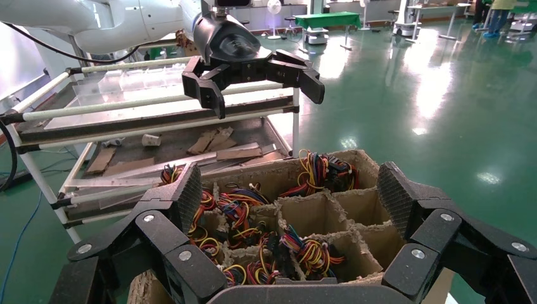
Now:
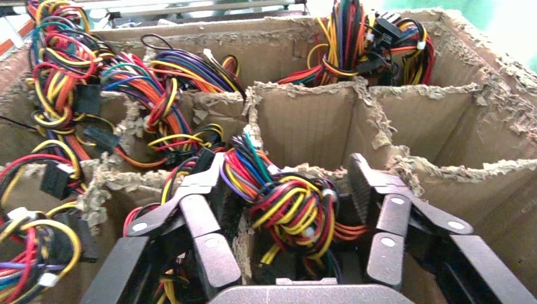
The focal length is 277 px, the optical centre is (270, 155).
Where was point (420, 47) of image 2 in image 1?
[349, 172]
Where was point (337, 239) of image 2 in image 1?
[331, 263]
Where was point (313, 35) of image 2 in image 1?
[298, 167]
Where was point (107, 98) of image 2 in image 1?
[206, 215]
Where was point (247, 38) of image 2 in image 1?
[265, 173]
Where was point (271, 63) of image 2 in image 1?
[277, 182]
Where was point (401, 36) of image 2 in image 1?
[340, 169]
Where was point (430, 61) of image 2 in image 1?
[356, 174]
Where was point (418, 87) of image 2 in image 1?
[353, 190]
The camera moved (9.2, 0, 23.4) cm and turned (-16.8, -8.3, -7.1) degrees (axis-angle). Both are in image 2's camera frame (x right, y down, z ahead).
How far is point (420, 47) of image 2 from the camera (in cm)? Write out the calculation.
Match in image 1: (349, 172)
Lens distortion: small
With the camera's turn undone = (349, 172) rotated by (16.8, 8.3, 7.1) degrees = (399, 102)
Shift in y = 102 - 47 = 55 px
Pixels from centre = 102 - 155 = -53 px
Depth = (focal length * move down - pixels from centre * move ahead) / shift = (277 * 0 - (-53) * 23.4) / 55 = (0 - (-1240.2)) / 55 = 1240.2 / 55 = 22.5 cm
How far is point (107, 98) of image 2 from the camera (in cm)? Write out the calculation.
Match in image 1: (206, 215)
Lens distortion: small
With the camera's turn undone = (206, 215) rotated by (16.8, 8.3, 7.1) degrees = (246, 127)
Shift in x = 246 - 107 = 139 px
Pixels from centre = 246 - 270 = -24 px
Depth = (focal length * move right - pixels from centre * move ahead) / shift = (277 * 9.2 - (-24) * 23.4) / 139 = (2548.4 - (-561.6)) / 139 = 3110 / 139 = 22.4 cm
